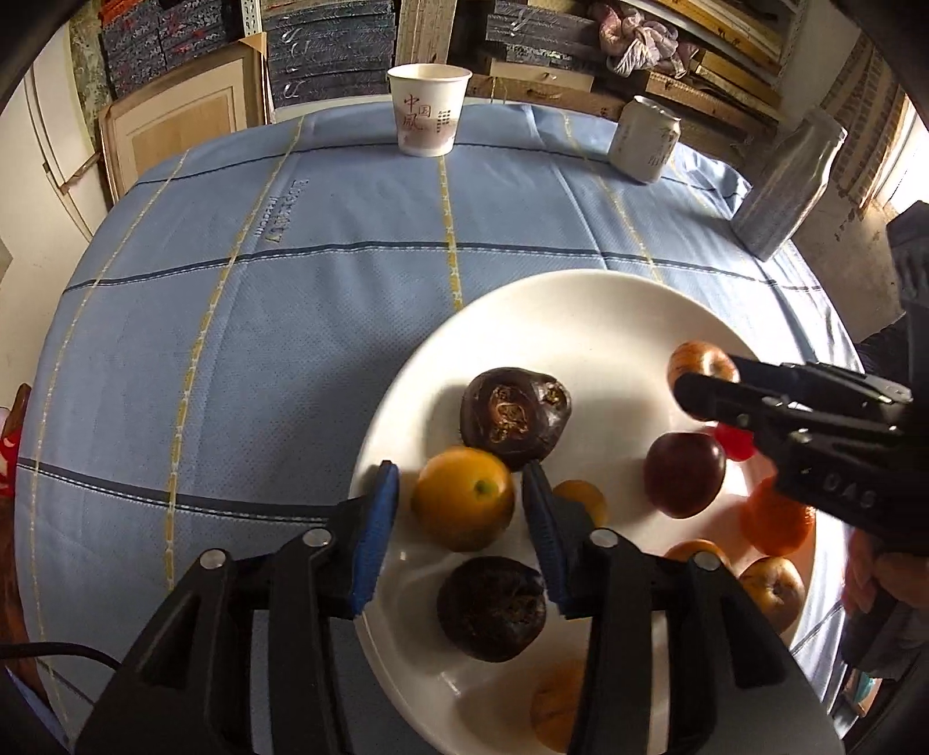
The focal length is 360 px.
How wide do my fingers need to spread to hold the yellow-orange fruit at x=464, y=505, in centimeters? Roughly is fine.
3
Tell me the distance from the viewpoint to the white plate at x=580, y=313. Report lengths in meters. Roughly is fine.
0.17
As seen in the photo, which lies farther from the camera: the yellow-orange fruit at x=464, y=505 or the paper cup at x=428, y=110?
paper cup
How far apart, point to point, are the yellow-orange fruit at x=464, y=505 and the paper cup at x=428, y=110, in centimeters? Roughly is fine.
30
